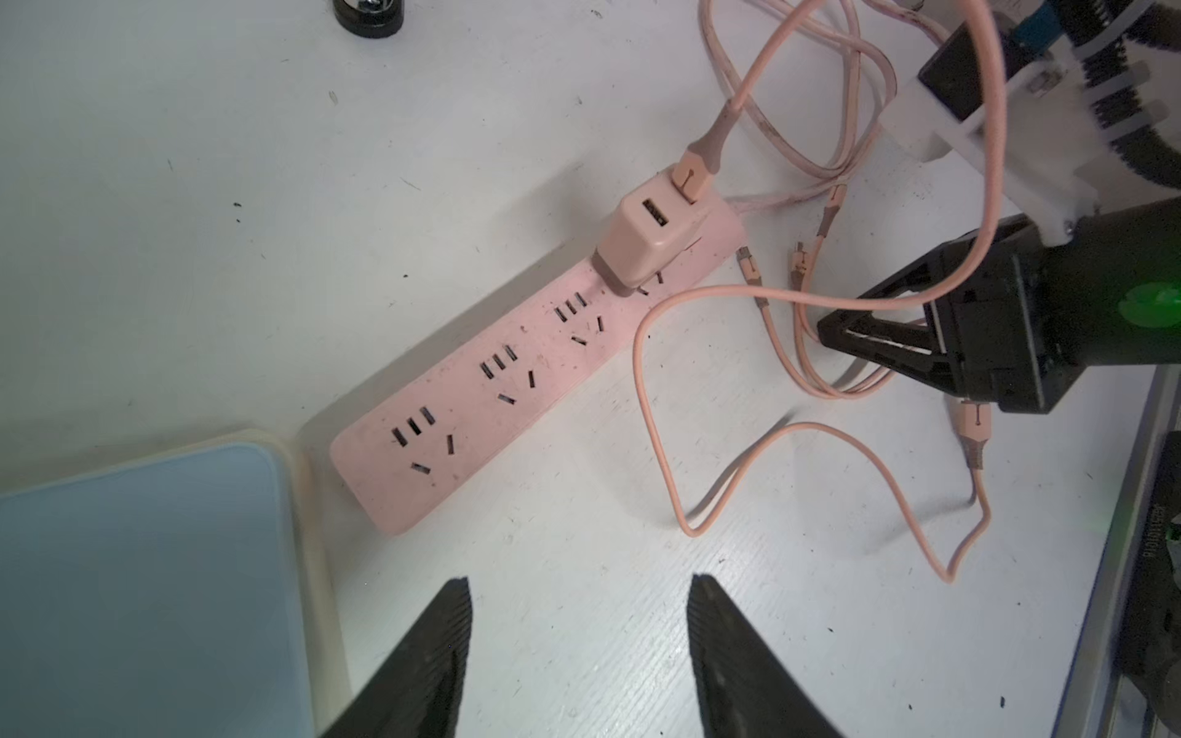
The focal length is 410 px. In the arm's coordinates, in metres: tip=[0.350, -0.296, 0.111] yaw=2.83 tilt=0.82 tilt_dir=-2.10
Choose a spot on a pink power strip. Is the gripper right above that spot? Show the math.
Pink power strip: pixel (432, 434)
Where the gripper would land: (534, 555)
Error right in the image: about -0.046 m
Error up in the image: about 0.045 m
Image right, in the arm's axes = (cos(yaw), sin(yaw)) = (cos(2.83), sin(2.83)) = (-0.952, 0.307)
Image up, in the arm's axes = (-sin(yaw), cos(yaw)) = (-0.307, -0.952)
Move = error right * image right + error up * image up = -0.046 * (-0.952, 0.307) + 0.045 * (-0.307, -0.952) = (0.030, -0.057) m
Target = tip + move = (0.350, -0.296) + (0.030, -0.057) = (0.380, -0.353) m
Length of the move = sqrt(0.030^2 + (-0.057)^2) = 0.064 m
Lined up (within 0.02 m)? 0.064 >= 0.02, so no
